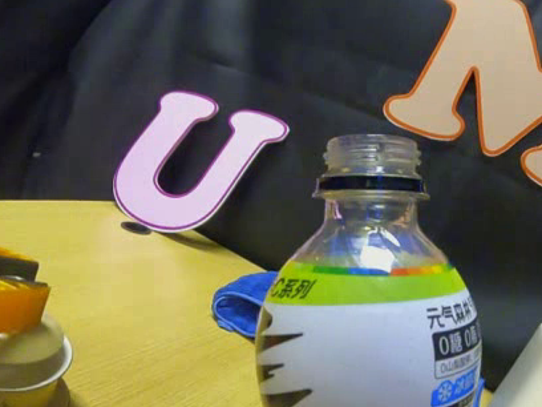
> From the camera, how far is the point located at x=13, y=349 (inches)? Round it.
I'd say 8 inches.
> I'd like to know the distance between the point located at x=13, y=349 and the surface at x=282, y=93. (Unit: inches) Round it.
About 26 inches, straight-line.
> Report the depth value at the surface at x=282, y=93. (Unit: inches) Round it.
Approximately 30 inches.
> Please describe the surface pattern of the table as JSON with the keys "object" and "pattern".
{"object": "table", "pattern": "light wood grain"}
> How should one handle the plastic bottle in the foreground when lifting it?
One should grip it gently around the body and keep it upright, as its mouth is open and any contents could spill.
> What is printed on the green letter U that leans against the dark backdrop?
The letter U is pale pink or lilac rather than green, and it bears only a darker purple outline near its edge.
